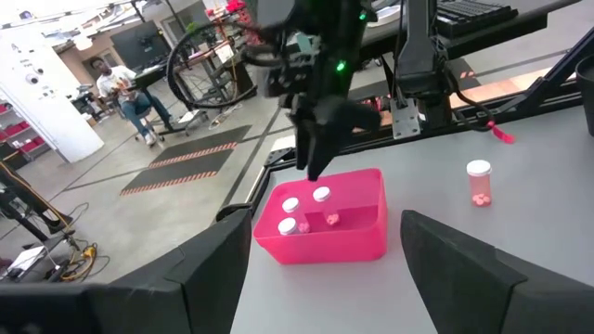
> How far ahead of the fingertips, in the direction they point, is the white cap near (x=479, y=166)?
26.1 cm.
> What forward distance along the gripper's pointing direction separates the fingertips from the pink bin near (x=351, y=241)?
23.4 cm.
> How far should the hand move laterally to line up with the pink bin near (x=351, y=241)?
Right by 5.5 cm.
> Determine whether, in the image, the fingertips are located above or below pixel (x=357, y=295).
Above.
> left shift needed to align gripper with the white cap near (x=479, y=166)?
No.
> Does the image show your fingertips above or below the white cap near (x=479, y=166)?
Below.
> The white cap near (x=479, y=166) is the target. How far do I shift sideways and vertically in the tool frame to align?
Right by 21.7 cm and down by 7.0 cm.
